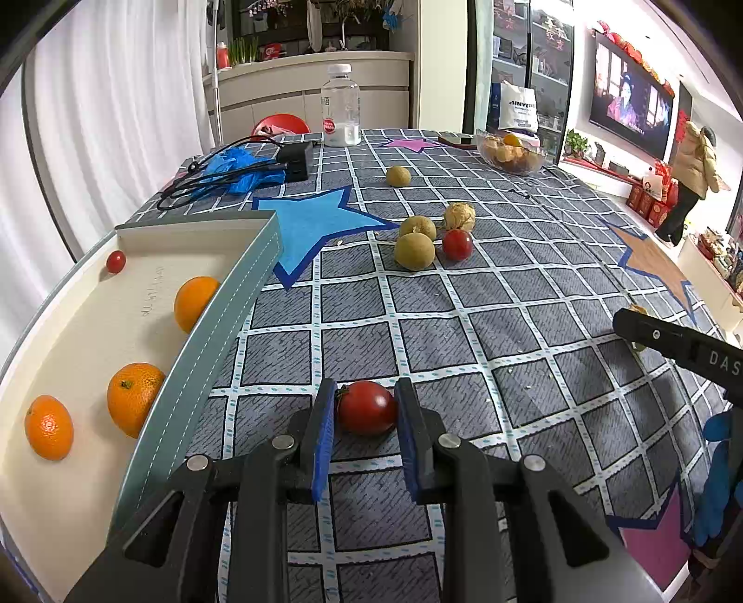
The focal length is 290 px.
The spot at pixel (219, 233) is 2.0 cm above the work surface.
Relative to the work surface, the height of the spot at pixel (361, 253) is 0.0 cm.
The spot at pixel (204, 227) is 2.5 cm above the work surface.
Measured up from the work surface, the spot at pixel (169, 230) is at 2.5 cm.
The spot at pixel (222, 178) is 2.3 cm above the work surface.
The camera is 11.9 cm above the work surface.
